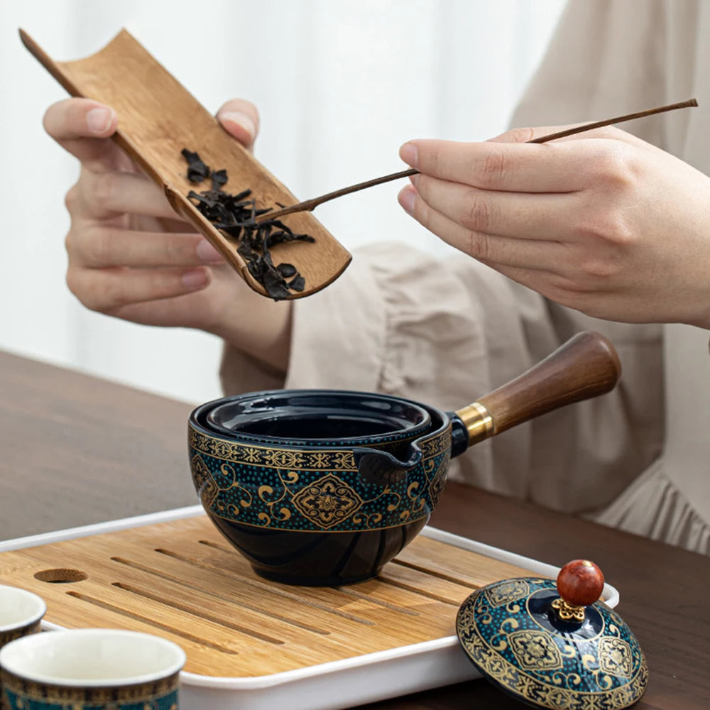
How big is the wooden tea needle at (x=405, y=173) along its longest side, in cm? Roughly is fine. 18 cm.
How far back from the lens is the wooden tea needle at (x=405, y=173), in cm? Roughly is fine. 60 cm.
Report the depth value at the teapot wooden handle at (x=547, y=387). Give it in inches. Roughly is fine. 24 in.
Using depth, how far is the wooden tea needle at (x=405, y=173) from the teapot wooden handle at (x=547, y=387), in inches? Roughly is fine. 4 in.
